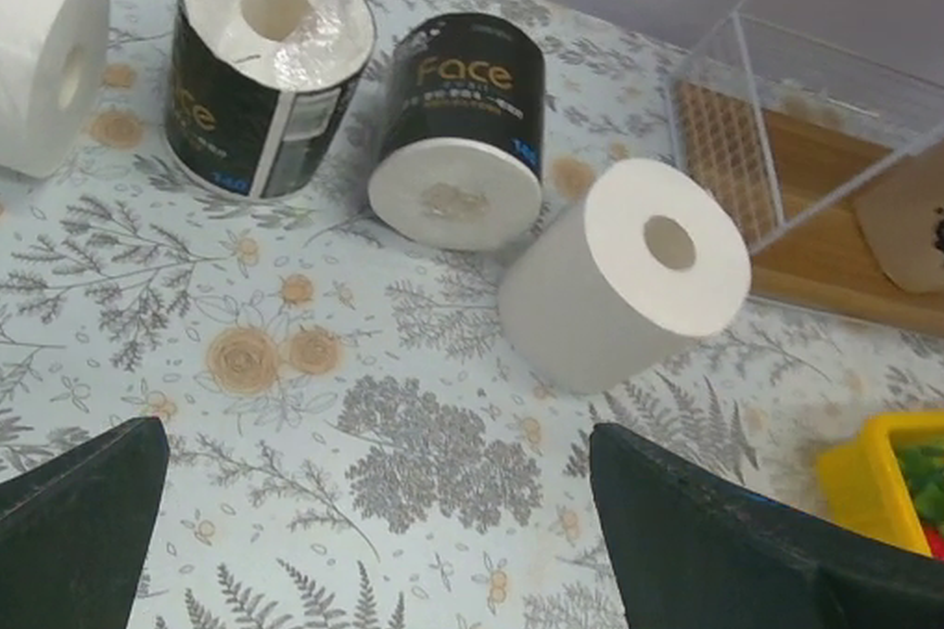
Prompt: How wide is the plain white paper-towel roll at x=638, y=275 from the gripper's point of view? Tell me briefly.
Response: It measures about 3.8 inches.

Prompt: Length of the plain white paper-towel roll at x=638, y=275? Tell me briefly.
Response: close to 5.6 inches

